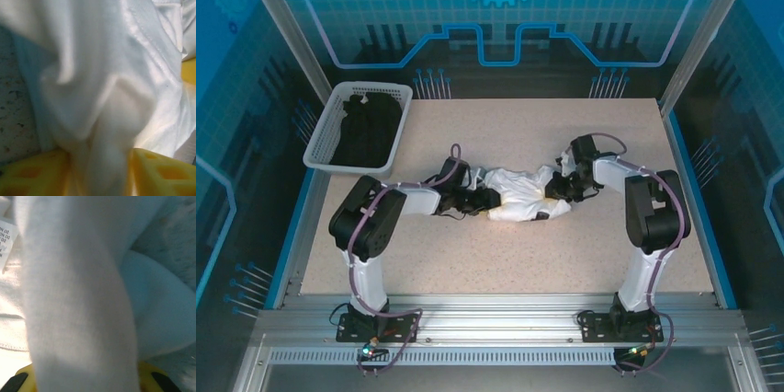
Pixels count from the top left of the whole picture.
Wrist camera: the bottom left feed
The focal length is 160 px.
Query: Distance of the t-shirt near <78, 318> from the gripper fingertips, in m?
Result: 0.037
